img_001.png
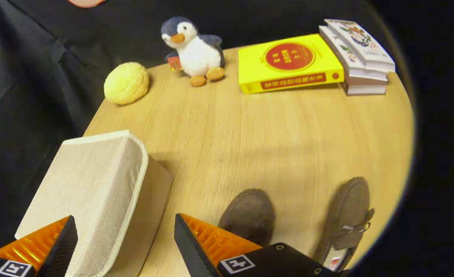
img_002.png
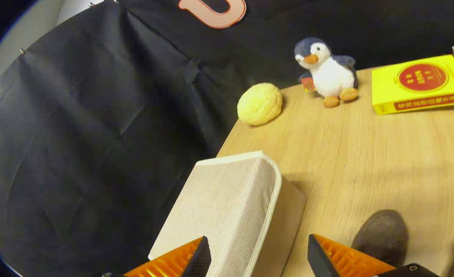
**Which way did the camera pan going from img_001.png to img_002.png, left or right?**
left

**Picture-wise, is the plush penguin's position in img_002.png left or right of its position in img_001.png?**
right

